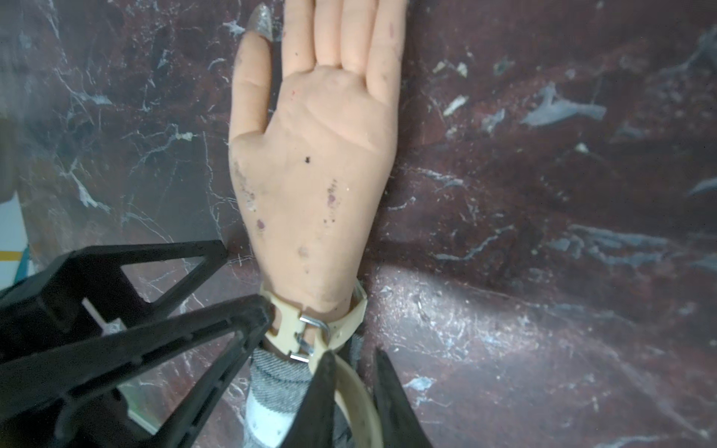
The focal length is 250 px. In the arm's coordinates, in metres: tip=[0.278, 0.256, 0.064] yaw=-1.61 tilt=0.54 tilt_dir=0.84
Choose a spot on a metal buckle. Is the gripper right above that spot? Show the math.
Metal buckle: pixel (314, 322)
Where the gripper would land: (394, 304)
Gap right in the image: about -0.025 m
Gap up in the image: about 0.005 m (measured in the arm's xy plane; from this camera angle, the point appears below the landing spot)
Image right, in the arm's axes = (cos(yaw), sin(yaw)) = (cos(-1.61), sin(-1.61)) = (-0.039, -0.999)
Image up, in the arm's axes = (-sin(yaw), cos(yaw)) = (0.999, -0.039)
Move = gap right * image right + gap up * image up = -0.025 * (-0.039, -0.999) + 0.005 * (0.999, -0.039) = (0.006, 0.025) m
Target = tip + move = (0.278, 0.256) + (0.006, 0.025) = (0.284, 0.281) m
Distance to move = sqrt(0.006^2 + 0.025^2) = 0.026 m
Lined up (within 0.02 m)? 0.026 >= 0.02, so no
